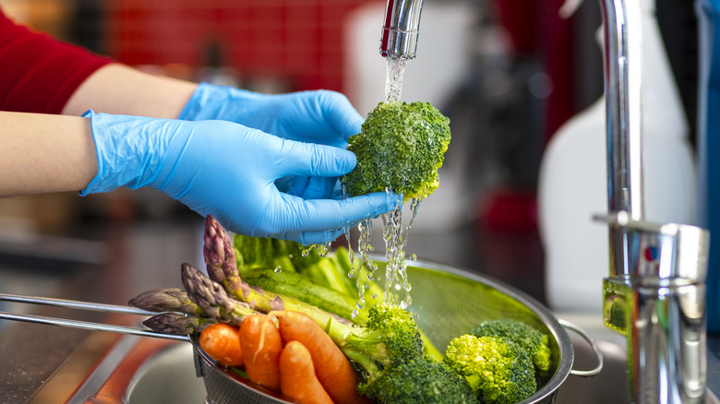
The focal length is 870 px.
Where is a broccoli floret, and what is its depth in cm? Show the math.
Pixel: (399, 150)
Opposite edges: (348, 194), (441, 113)
Span in the image = √((441 − 348)² + (194 − 113)²) = 123 px
Actual span ≈ 9.3 cm
Distance = focal length × actual span / span in the image = 870 × 9.3 / 123 = 65.8 cm
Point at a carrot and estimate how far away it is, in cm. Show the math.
Pixel: (261, 350)
Opposite edges: (255, 314), (269, 388)
Span in the image = √((269 − 255)² + (388 − 314)²) = 75 px
Actual span ≈ 5.1 cm
Distance = focal length × actual span / span in the image = 870 × 5.1 / 75 = 59.2 cm
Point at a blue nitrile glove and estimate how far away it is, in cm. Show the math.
Pixel: (227, 174)
Opposite edges: (94, 138), (390, 207)
Span in the image = √((390 − 94)² + (207 − 138)²) = 304 px
Actual span ≈ 23.3 cm
Distance = focal length × actual span / span in the image = 870 × 23.3 / 304 = 66.7 cm
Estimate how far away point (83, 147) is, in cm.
64.7
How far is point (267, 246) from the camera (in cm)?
75.9
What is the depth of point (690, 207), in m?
0.800
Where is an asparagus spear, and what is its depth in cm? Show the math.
Pixel: (229, 268)
Opposite edges: (205, 218), (263, 312)
Span in the image = √((263 − 205)² + (312 − 218)²) = 110 px
Actual span ≈ 7.8 cm
Distance = focal length × actual span / span in the image = 870 × 7.8 / 110 = 61.7 cm
